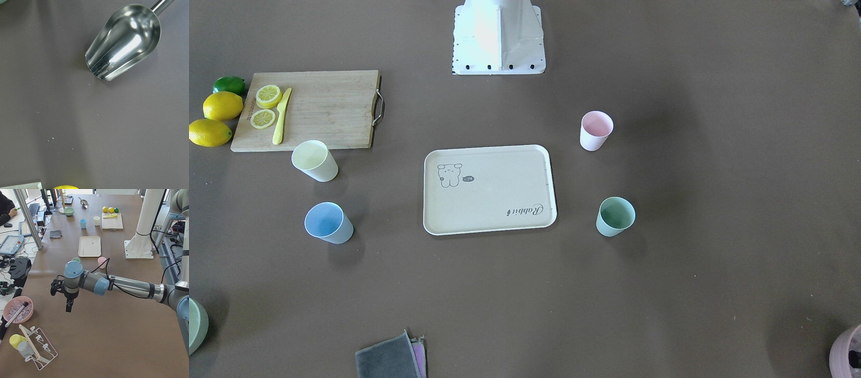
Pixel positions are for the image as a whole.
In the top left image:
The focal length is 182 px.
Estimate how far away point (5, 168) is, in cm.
37.5
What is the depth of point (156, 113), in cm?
35.6
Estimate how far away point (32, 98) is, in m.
0.368
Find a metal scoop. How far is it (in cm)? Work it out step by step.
Position in the image: (123, 43)
Endpoints: (111, 15), (149, 53)
Size in the image = √((149 − 111)² + (53 − 15)²) = 54 px
Actual size ≈ 9.4 cm
Distance = focal length × actual size ÷ size in the image = 182 × 9.4 ÷ 54 = 31.7 cm
